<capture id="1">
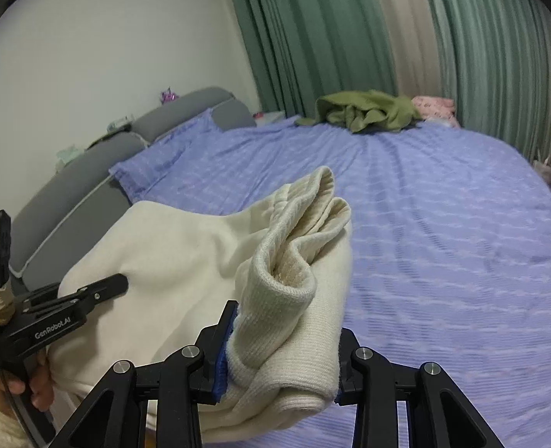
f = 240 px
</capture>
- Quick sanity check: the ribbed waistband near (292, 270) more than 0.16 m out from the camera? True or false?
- false
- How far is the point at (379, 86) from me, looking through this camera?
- 1.736 m from the camera.
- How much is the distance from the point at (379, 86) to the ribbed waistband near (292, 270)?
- 2.274 m or so.
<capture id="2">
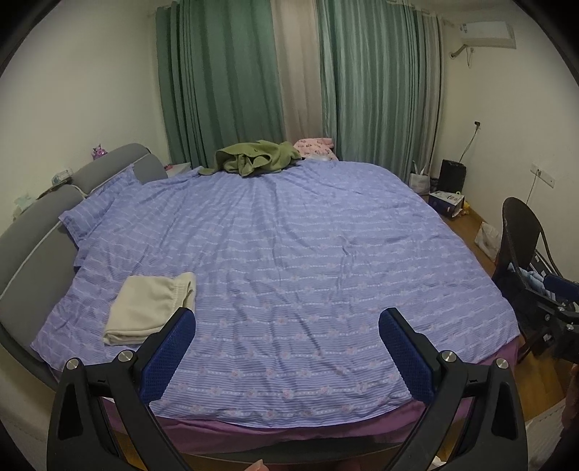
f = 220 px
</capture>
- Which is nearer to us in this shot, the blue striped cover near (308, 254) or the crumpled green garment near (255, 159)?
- The blue striped cover, it seems.
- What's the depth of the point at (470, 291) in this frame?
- I'd say 0.584 m.
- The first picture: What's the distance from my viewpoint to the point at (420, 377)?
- Roughly 0.058 m from the viewpoint.
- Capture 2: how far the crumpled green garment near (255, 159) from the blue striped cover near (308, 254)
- I get 0.919 m.
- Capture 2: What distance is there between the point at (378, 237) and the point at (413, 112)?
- They're about 2.170 m apart.
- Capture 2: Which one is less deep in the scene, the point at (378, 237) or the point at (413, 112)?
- Going with the point at (378, 237).
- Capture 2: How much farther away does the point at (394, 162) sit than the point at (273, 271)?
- By about 1.645 m.
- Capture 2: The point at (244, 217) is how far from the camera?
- Looks like 0.976 m.
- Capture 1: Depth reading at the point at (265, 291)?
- The camera is 0.073 m from the point at (265, 291).
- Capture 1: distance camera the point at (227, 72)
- Maybe 1.868 m.
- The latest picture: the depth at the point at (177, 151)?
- About 2.203 m.
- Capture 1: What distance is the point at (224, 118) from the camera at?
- Maybe 1.400 m.
